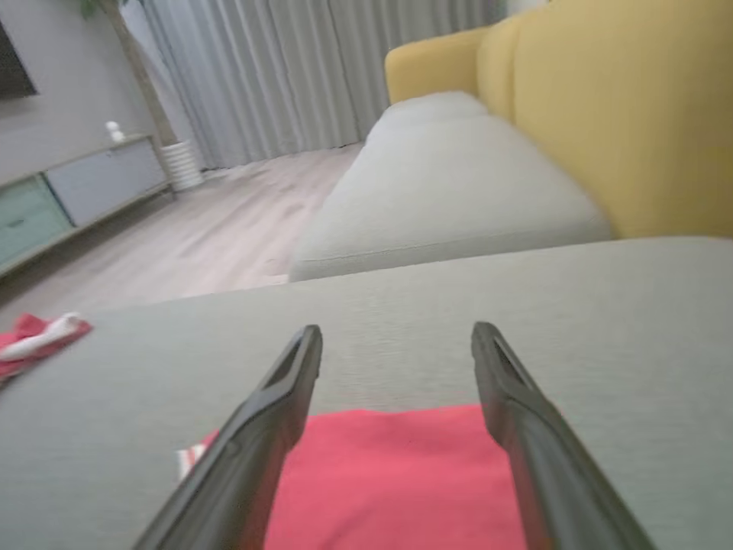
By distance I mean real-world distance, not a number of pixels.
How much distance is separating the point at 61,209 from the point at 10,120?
64.9 cm

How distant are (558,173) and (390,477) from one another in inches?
28.64

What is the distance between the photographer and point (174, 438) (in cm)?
28.6

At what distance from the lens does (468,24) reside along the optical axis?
10.282 ft

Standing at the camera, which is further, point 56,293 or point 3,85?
point 3,85

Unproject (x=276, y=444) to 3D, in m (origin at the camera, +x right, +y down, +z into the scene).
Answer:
(-0.019, 0.035, 0.076)

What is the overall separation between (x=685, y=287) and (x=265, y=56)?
3.846 meters

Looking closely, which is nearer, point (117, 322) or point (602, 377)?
point (602, 377)

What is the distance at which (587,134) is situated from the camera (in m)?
0.703

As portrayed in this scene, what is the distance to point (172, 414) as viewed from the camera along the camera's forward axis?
31.0 cm

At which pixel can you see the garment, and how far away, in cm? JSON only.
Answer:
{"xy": [390, 473], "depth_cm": 19.7}

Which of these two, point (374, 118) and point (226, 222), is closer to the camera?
point (226, 222)

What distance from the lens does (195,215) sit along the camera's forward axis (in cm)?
250.1

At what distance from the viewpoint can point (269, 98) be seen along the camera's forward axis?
3624mm

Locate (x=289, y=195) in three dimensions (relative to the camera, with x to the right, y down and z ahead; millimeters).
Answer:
(-480, -489, 2433)

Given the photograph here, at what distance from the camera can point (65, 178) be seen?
7.102ft

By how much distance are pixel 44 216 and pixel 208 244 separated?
89.8cm

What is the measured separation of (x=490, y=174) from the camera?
77.0 cm
